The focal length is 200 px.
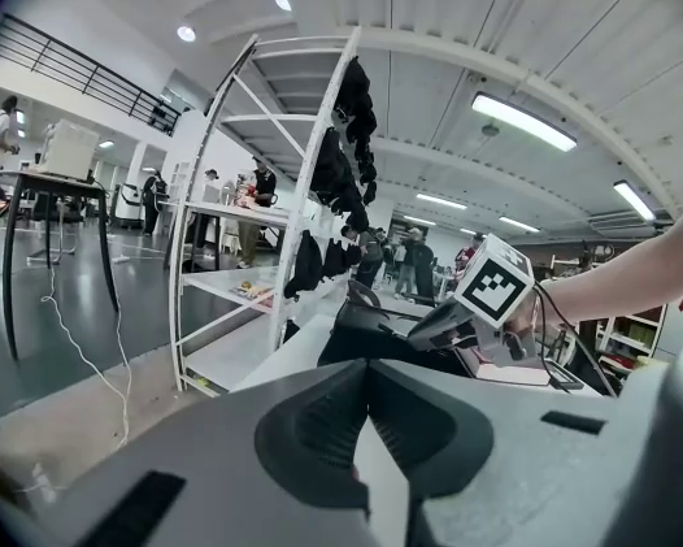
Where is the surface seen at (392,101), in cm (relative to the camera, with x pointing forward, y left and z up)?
(189.9, -59.1, 214.8)

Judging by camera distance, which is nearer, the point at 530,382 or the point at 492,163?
the point at 530,382

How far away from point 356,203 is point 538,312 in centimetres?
122.4

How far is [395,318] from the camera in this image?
43.8 cm

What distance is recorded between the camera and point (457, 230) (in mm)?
4055

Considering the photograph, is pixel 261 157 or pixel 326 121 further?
pixel 261 157

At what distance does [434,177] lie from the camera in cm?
352.2

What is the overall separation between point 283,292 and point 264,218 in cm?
27.6

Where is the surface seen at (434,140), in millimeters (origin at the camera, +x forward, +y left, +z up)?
(2455, -1399, 2061)

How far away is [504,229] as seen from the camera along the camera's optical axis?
3730mm

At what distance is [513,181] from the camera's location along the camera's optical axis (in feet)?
8.104

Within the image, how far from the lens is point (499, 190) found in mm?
2942

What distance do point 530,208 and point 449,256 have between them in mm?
2169

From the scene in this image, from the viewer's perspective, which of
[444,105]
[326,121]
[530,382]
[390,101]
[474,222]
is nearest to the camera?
[530,382]

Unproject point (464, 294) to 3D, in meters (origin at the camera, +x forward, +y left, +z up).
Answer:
(0.190, -0.133, -0.024)

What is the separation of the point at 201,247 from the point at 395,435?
3.615 metres

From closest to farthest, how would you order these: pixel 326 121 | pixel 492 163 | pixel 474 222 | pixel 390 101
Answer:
pixel 326 121
pixel 390 101
pixel 492 163
pixel 474 222

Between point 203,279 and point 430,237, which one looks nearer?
point 203,279

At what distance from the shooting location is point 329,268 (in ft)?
3.537

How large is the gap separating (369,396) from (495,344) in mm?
179

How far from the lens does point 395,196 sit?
13.978ft

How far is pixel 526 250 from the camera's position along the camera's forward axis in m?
3.614

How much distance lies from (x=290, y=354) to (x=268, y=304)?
0.455 metres
